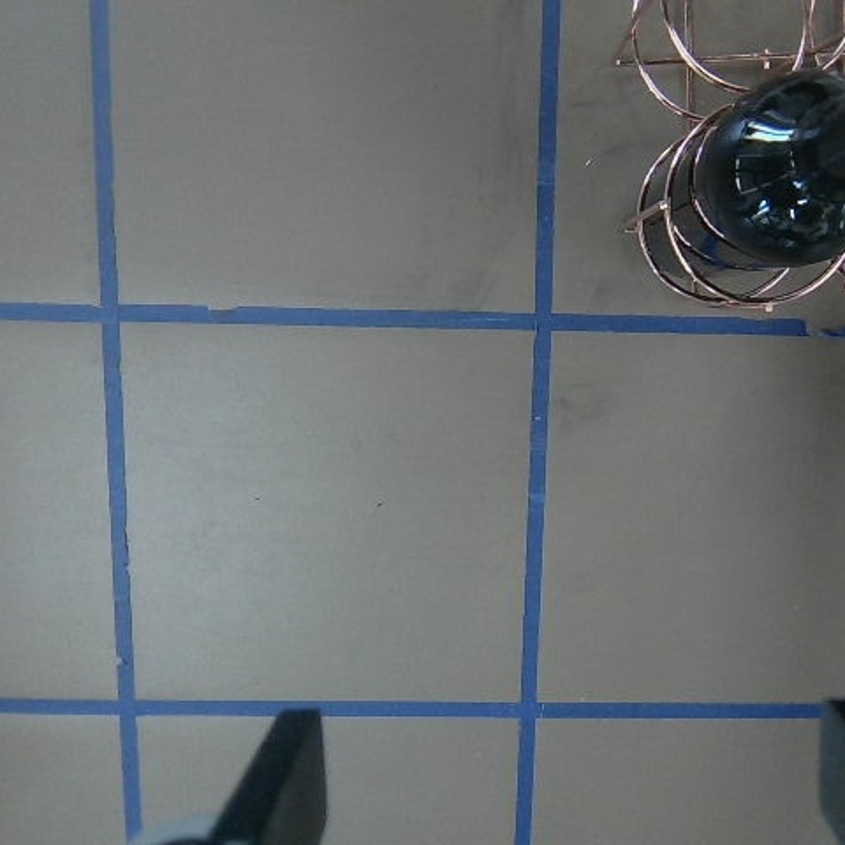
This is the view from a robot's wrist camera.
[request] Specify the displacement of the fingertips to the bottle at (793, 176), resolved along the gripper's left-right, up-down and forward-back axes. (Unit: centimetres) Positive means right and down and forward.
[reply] 8.8, -13.3, 13.6
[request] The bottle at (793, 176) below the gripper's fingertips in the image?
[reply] no
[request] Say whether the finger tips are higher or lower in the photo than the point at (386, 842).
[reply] higher
